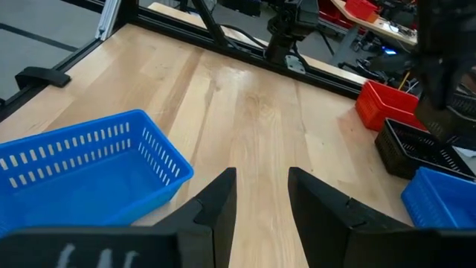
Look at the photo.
[request] To get my fingers lined up with the blue basket seen at [90, 173], which way and how far do I move sideways? Say it as you would aloud.
[reply] left eighteen centimetres
[request] Do you need to move left to be aligned with the black basket seen at [442, 123]? True or false?
[reply] false
[request] What is the remaining forward travel for the fingers to reach the blue basket seen at [90, 173]? Say it as you would aloud.
[reply] fourteen centimetres
[request] What's the forward offset of the black basket seen at [442, 123] from the fingertips along the tool axis? Say it as you would aloud.
[reply] twenty-six centimetres
